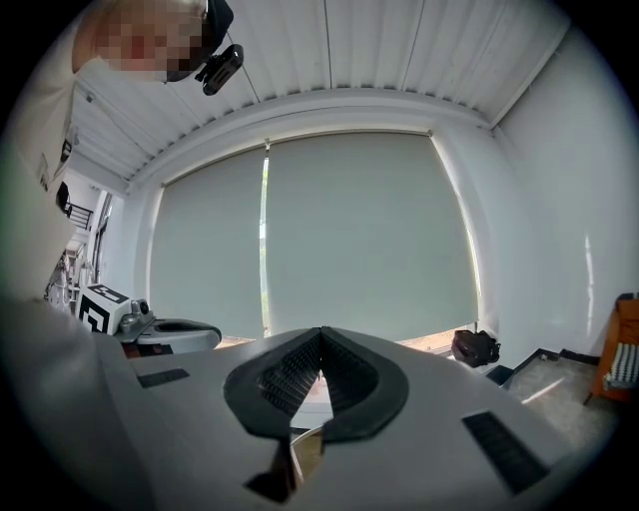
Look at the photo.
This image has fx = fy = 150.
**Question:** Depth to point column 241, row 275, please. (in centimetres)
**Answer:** 116.9 cm

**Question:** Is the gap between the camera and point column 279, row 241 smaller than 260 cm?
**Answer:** Yes

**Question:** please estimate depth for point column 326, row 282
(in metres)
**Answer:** 1.093 m

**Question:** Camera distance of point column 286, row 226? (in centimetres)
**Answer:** 119.5 cm

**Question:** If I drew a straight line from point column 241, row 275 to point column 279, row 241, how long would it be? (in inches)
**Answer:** 17.2 in

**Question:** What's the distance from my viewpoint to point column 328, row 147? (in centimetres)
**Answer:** 128.6 cm

